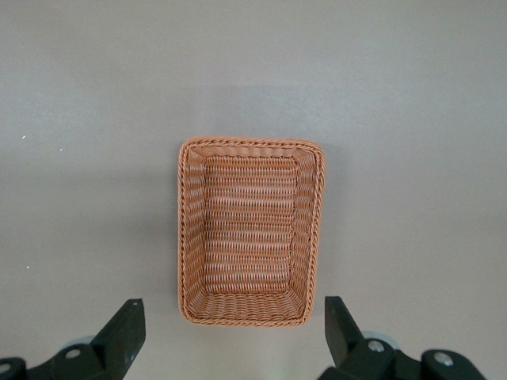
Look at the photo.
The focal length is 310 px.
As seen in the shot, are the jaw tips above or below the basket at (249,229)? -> Below
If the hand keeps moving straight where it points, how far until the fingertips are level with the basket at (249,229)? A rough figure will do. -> 17 in
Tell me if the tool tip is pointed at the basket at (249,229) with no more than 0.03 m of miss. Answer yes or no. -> No
